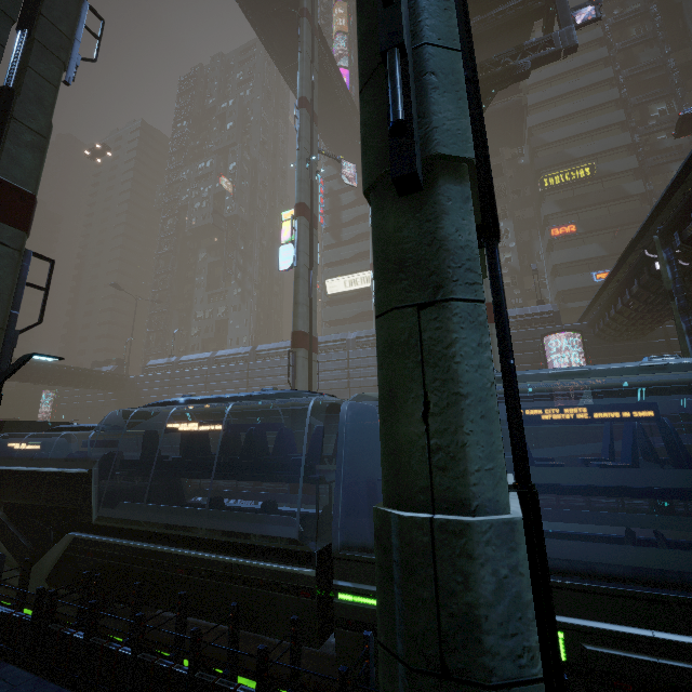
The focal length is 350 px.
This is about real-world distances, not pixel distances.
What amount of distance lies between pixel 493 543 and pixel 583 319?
29.9 m

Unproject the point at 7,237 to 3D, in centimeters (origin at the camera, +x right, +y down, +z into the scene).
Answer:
(-823, -264, 840)

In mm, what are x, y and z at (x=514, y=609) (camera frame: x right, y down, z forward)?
(753, 1179, 1549)

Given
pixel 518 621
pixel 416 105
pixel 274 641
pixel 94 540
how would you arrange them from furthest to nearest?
pixel 274 641 → pixel 94 540 → pixel 416 105 → pixel 518 621

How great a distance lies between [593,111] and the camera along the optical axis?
38.9 metres

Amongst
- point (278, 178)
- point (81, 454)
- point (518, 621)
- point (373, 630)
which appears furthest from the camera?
point (278, 178)

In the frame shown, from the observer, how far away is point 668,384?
77.3ft

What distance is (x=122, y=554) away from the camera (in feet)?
25.6

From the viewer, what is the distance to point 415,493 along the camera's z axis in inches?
70.5

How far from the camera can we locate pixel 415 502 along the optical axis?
5.84ft

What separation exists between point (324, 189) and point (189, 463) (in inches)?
2126

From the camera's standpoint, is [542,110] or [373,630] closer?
[373,630]

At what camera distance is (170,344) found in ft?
206

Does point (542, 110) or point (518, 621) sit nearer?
point (518, 621)

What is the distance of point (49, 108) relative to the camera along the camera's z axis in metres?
9.63

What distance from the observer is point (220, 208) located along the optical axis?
66188 millimetres

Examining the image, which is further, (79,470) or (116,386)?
(116,386)

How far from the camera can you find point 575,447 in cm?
2469

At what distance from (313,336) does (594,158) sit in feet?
127

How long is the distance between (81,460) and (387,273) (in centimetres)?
1230

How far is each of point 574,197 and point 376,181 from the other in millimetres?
45401

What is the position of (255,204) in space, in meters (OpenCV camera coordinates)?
(-16.67, -26.05, 63.88)

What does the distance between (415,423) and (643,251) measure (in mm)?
19287
